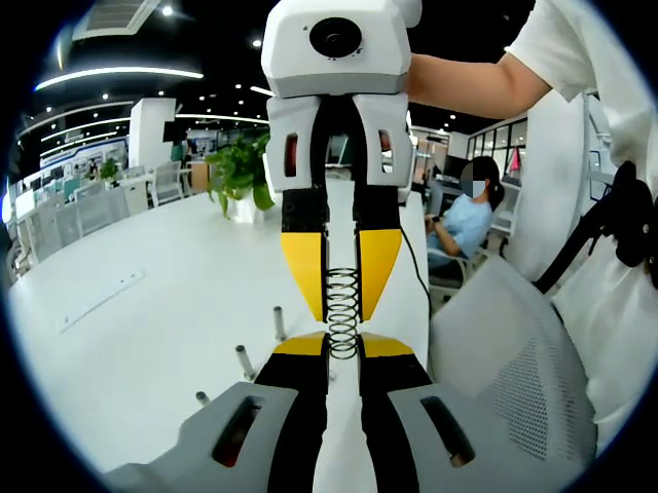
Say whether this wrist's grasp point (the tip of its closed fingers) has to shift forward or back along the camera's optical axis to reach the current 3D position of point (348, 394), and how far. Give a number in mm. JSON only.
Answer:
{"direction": "forward", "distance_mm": 94}

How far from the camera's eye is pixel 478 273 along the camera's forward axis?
28.3cm

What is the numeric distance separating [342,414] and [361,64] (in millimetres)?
299

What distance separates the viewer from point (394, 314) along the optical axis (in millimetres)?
353

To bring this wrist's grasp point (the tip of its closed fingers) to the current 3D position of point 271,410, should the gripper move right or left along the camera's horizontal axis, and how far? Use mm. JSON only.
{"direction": "left", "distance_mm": 23}

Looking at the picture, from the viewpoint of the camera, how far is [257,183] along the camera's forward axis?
0.590m

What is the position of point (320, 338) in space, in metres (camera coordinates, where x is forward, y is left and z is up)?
(0.099, 0.008, -0.048)

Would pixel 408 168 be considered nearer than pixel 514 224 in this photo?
Yes

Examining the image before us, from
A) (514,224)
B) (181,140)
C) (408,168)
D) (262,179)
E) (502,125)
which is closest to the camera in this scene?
(408,168)

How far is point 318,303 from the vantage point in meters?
0.104

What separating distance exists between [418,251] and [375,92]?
1.856 feet

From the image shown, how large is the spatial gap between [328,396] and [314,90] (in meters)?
0.285

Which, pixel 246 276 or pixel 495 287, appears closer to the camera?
pixel 495 287

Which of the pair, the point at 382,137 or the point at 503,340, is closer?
the point at 382,137

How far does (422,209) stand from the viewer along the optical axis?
1119 millimetres

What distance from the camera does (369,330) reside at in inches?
12.47

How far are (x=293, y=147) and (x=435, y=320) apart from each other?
1.151 feet

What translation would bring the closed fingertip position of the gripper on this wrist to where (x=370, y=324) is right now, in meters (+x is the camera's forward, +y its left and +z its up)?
(0.214, -0.050, -0.077)

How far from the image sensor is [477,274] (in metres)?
0.284

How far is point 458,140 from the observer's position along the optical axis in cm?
520.7

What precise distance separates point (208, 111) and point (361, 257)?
22.986 ft

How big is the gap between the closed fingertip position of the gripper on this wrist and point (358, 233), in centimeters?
6.3

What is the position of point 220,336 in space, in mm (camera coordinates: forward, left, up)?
(263, 172, -141)

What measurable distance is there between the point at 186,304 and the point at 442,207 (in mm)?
2787

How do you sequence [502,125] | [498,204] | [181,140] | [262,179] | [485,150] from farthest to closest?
1. [485,150]
2. [502,125]
3. [181,140]
4. [498,204]
5. [262,179]

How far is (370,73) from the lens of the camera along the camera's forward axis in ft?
0.276

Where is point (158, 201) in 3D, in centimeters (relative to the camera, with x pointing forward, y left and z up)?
(208.5, 231.7, 49.7)
